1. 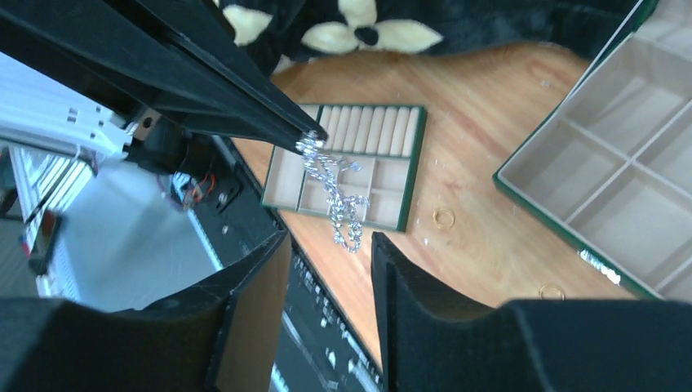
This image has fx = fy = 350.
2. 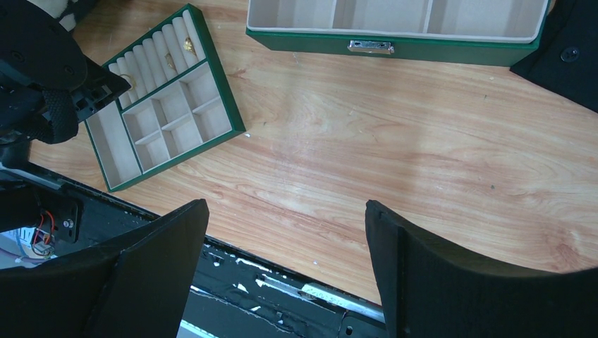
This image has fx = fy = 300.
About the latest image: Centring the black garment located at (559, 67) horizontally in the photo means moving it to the left.
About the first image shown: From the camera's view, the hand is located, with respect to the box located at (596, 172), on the left.
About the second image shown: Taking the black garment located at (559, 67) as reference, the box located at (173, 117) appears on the left side in the photo.
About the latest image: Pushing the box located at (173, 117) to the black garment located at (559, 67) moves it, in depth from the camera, closer
